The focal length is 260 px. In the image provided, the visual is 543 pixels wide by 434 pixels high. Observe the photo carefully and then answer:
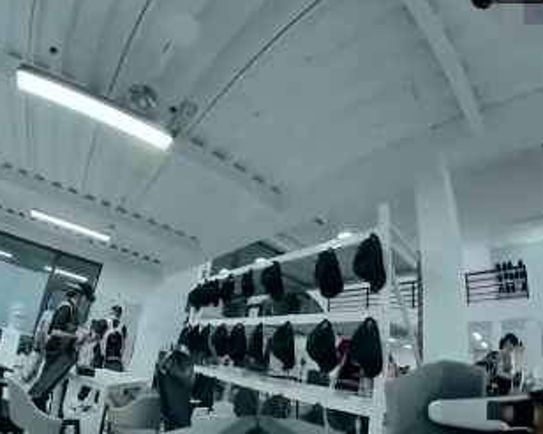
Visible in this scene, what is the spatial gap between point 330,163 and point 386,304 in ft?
5.364

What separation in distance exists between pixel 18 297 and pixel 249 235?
4.114 m

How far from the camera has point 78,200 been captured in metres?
3.226

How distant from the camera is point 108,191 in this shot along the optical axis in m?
3.183

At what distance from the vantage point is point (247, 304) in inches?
84.35

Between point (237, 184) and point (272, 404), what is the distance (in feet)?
6.433

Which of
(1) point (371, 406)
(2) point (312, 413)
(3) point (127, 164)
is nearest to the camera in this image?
(1) point (371, 406)

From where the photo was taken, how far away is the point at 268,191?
113.01 inches

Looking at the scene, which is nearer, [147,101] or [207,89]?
[147,101]

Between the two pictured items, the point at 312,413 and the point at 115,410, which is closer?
the point at 312,413

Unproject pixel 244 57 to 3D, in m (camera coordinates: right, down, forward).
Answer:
(-0.163, -1.058, 1.714)

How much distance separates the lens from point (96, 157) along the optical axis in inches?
103.50

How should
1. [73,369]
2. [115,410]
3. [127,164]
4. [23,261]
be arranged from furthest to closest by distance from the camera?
1. [23,261]
2. [127,164]
3. [73,369]
4. [115,410]

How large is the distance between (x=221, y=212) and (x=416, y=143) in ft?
7.664

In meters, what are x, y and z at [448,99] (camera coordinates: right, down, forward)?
(1.231, -0.881, 1.730)

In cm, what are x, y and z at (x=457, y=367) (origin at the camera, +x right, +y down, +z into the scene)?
(20.1, 14.5, 22.0)

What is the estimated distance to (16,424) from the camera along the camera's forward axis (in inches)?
30.66

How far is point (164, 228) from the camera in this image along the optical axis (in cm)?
397.5

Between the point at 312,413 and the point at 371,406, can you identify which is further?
the point at 312,413

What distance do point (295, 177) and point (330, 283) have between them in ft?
5.065

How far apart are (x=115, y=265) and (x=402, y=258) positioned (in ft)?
15.161

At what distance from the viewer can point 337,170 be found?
100.95 inches

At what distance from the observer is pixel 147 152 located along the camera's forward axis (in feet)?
8.417
